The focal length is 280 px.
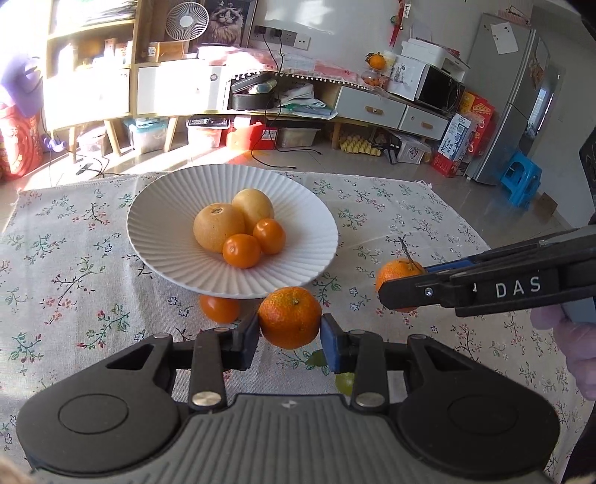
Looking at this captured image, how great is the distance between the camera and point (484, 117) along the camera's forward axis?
4.605ft

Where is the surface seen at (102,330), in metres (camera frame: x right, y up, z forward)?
(-0.151, -0.061, 0.182)

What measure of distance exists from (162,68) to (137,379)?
1.120 m

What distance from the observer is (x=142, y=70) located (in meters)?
0.756

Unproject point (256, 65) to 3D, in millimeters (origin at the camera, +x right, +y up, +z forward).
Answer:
(-135, 773, 935)

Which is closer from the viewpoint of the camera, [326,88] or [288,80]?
[288,80]

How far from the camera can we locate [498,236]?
133.9 cm

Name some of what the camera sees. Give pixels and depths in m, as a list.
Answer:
- cloth [75, 268]: 0.213 m
- shelves [89, 75]: 0.655 m

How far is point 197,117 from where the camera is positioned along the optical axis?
41.18 inches

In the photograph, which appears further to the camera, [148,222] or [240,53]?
[240,53]

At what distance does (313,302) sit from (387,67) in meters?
1.744

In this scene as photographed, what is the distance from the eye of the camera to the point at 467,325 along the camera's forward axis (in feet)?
0.907

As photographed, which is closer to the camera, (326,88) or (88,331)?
(88,331)

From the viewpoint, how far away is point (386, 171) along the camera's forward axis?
4.673ft

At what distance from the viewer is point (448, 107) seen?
4.660ft

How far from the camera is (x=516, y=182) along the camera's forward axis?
1.906 m

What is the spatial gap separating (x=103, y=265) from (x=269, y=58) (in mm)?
1126

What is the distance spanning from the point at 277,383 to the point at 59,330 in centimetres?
18.8
